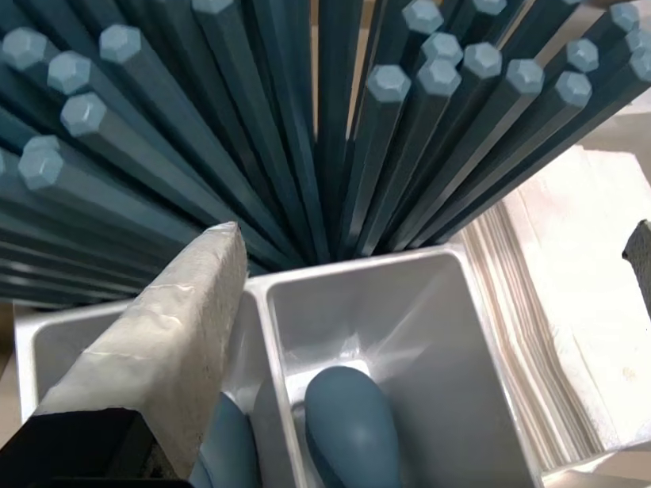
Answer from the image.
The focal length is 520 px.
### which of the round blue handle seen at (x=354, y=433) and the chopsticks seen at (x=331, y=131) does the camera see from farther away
round blue handle

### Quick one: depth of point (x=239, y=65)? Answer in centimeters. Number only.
10.3

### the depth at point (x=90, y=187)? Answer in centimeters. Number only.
9.7

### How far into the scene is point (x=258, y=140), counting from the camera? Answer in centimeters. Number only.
12.4

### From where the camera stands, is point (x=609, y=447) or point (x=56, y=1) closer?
point (x=56, y=1)

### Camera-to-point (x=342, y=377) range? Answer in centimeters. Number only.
23.9

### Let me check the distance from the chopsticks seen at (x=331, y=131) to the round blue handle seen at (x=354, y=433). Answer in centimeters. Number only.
14.2

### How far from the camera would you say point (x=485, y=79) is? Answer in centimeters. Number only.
9.2

